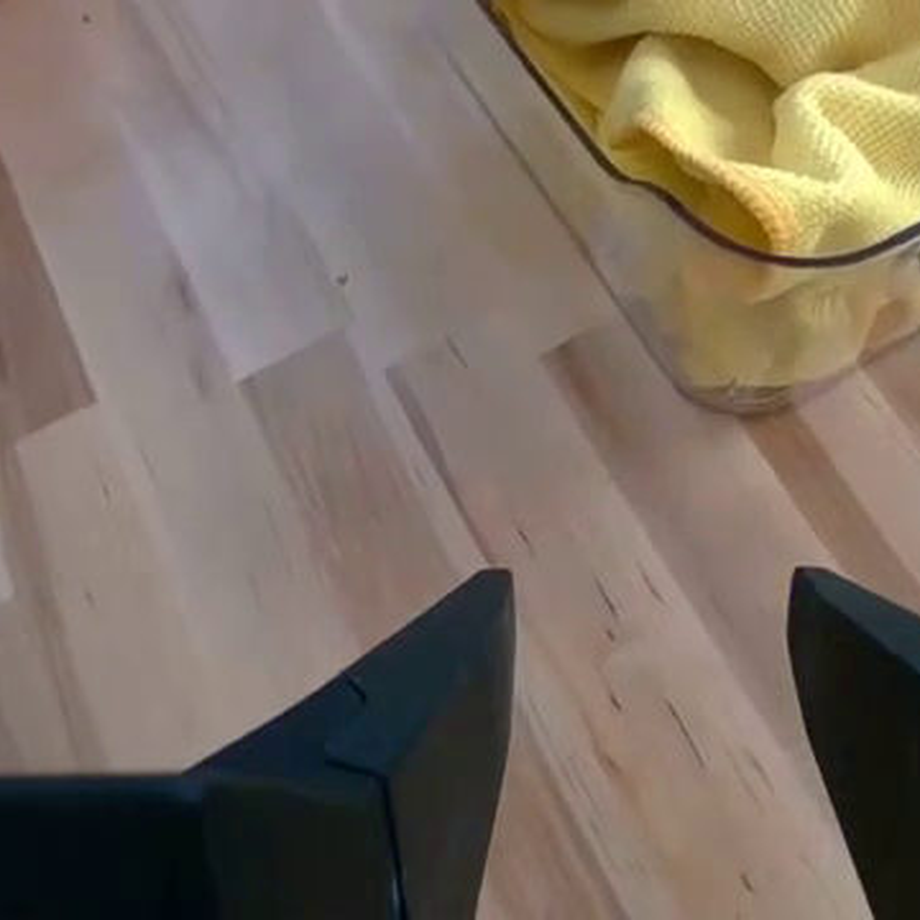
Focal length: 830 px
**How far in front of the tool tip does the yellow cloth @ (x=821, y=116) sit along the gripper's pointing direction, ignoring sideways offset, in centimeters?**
About 9.6 centimeters along the axis.

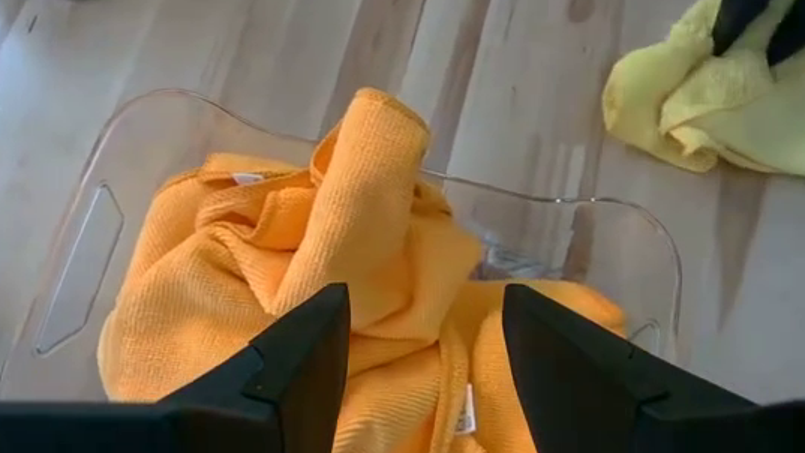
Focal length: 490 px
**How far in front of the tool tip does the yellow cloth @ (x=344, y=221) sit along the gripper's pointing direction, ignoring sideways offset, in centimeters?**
About 9.1 centimeters along the axis.

